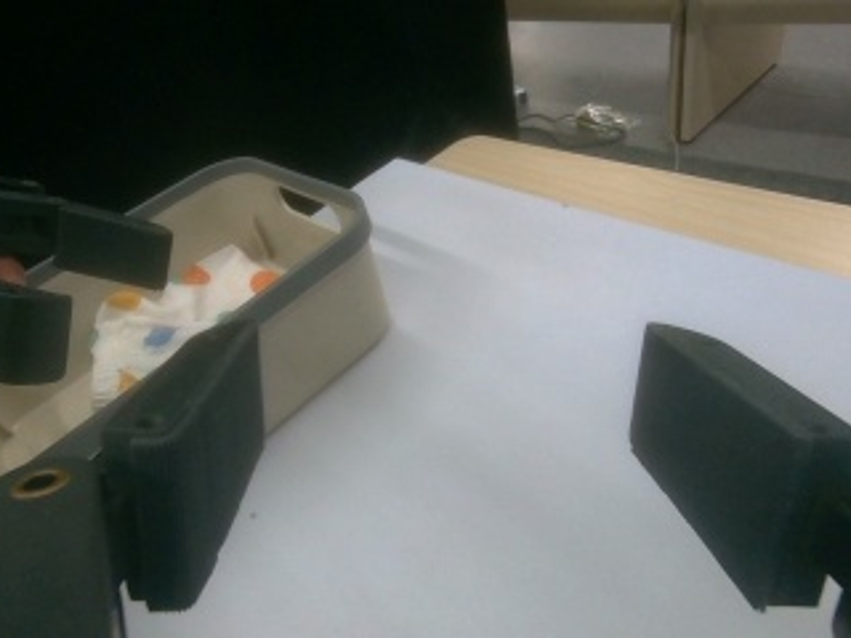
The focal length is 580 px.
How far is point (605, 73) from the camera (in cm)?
208.8
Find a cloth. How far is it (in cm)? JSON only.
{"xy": [144, 325], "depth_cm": 41.2}
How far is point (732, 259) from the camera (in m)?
0.35
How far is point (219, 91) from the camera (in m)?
0.92
